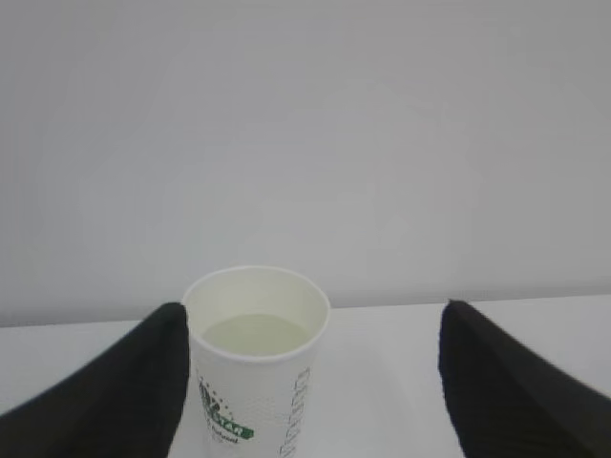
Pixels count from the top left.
The cup @ (256, 383) is at a depth of 9.3 inches.
Point (485, 401) is at a depth of 3.7 inches.
Point (512, 55) is at a depth of 15.4 inches.
Point (534, 51) is at a depth of 15.4 inches.
Point (197, 204) is at a depth of 16.3 inches.
